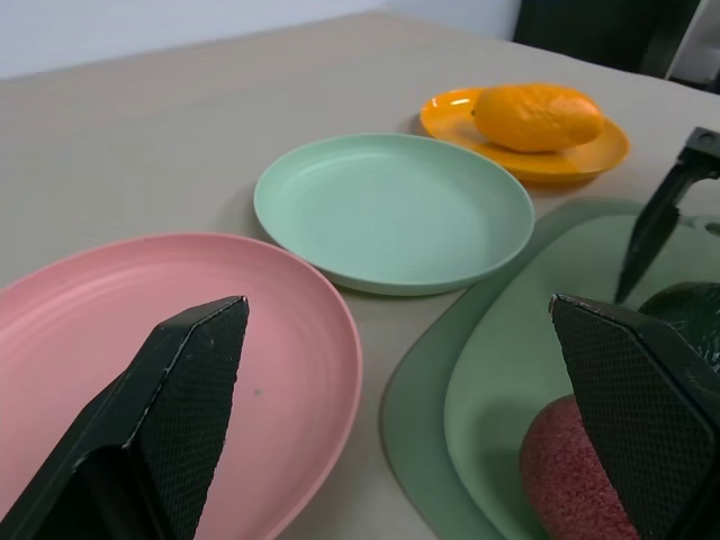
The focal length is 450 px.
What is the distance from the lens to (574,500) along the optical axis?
135 millimetres

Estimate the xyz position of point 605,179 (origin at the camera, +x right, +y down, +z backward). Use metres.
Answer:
(0.211, -0.080, -0.377)

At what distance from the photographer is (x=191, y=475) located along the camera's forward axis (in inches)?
2.81

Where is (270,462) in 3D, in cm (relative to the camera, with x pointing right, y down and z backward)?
(-3.6, 7.6, -17.7)

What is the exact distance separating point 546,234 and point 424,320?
0.129 m

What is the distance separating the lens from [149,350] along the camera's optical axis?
0.071 m

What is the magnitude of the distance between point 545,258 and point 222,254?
0.669 ft

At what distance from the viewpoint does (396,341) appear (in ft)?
0.763

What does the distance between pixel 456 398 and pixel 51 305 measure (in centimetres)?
21.4

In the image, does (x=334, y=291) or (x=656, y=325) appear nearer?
(x=656, y=325)

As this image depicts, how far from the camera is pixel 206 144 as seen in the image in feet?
1.308

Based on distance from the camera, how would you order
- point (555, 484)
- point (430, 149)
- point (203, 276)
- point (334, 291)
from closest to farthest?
1. point (555, 484)
2. point (334, 291)
3. point (203, 276)
4. point (430, 149)

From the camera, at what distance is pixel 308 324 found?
0.748 ft

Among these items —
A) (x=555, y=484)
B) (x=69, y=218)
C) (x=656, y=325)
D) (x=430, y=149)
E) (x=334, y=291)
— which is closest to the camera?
(x=656, y=325)

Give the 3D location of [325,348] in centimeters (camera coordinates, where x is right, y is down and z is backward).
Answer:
(-1.6, 3.6, -21.5)

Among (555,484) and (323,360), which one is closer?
(555,484)

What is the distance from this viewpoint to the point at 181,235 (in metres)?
0.265

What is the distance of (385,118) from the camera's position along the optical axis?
0.458 meters

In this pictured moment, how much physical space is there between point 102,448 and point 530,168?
1.274ft

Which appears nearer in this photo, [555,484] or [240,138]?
[555,484]

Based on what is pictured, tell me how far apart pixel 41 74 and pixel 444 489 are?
63.5 cm

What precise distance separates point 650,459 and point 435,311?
18.3 cm

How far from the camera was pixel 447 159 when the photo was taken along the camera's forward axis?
0.364 metres
